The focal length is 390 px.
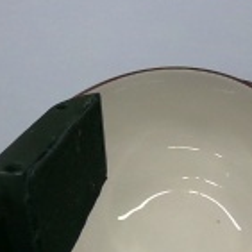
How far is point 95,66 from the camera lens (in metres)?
0.286

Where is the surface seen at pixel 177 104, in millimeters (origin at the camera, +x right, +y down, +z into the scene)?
(23, -10, 175)

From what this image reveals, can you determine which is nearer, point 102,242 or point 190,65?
point 102,242

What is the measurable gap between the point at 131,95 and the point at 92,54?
131 mm

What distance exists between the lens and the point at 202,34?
0.282 metres

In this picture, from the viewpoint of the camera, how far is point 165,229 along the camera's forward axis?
0.184 m

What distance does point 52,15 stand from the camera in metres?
0.338

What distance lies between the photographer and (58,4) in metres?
0.346

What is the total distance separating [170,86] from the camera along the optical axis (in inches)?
6.69

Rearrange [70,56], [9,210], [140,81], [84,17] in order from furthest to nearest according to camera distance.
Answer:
[84,17]
[70,56]
[140,81]
[9,210]

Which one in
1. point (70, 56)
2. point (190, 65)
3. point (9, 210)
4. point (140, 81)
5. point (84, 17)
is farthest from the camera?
point (84, 17)

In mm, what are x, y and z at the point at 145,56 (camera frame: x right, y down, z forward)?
(15, -50, 281)

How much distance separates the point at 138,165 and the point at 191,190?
0.028 m

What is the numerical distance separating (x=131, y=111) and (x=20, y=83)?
0.140 metres

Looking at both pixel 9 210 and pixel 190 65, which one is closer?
pixel 9 210

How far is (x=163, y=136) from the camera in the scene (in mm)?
186

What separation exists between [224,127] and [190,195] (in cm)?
3.8

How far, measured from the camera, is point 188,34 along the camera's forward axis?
28.6 cm

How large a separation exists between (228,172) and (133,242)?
0.175ft

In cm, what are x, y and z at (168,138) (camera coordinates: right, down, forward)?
(2.1, 0.6, 18.6)

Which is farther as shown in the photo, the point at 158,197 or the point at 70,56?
the point at 70,56

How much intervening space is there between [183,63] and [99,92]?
11.5 centimetres

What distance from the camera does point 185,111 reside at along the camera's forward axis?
0.176 metres
